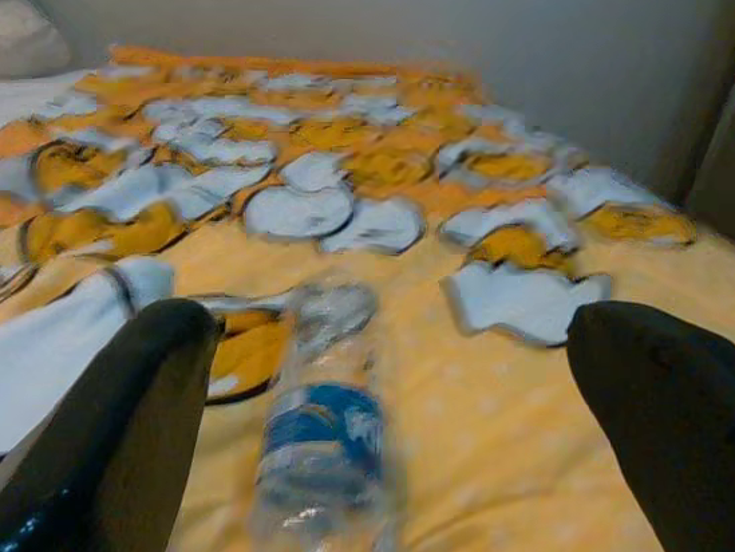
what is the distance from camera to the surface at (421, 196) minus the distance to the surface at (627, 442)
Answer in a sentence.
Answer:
The difference in camera distance, the surface at (421, 196) minus the surface at (627, 442), is 49.3 centimetres.
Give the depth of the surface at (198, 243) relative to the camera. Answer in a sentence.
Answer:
The camera is separated from the surface at (198, 243) by 46.3 centimetres.
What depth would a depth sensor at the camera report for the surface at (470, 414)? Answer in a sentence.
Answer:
The surface at (470, 414) has a depth from the camera of 30.1 centimetres.
